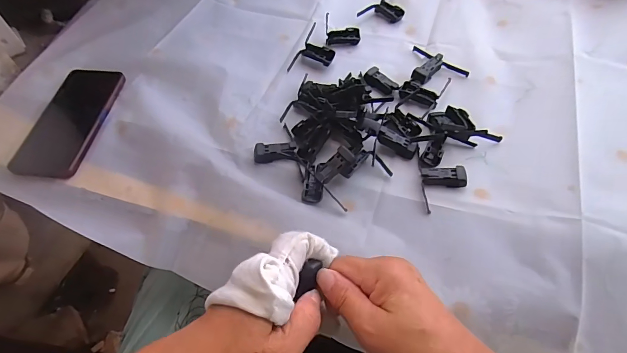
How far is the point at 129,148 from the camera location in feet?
1.392

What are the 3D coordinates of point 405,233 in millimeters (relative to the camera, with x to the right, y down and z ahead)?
(91, 56, 358)

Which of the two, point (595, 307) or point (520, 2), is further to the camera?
point (520, 2)

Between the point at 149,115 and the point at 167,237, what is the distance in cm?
16.3

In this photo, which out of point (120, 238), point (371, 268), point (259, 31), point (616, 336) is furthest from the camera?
point (259, 31)

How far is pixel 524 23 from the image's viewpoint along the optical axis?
511 mm

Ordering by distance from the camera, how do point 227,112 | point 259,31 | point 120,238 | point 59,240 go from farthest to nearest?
point 59,240, point 259,31, point 227,112, point 120,238

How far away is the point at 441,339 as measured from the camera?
225 millimetres

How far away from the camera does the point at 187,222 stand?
14.89 inches

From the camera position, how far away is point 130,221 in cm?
39.1

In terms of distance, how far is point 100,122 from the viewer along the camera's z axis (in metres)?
0.451

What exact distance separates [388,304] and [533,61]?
0.400 metres

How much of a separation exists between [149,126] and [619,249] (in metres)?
0.498

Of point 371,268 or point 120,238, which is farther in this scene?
point 120,238

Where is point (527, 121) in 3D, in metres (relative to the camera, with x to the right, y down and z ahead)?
(0.247, -0.064, 0.420)

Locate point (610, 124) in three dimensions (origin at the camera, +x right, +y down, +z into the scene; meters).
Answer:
(0.326, -0.057, 0.398)

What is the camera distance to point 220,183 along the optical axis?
376 millimetres

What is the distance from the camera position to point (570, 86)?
0.425 metres

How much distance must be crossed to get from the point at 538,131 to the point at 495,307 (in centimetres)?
21.5

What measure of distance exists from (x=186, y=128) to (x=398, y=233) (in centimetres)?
27.4

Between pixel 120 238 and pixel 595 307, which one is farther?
pixel 120 238

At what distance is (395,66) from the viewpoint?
0.486 metres

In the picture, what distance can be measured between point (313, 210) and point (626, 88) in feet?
1.298
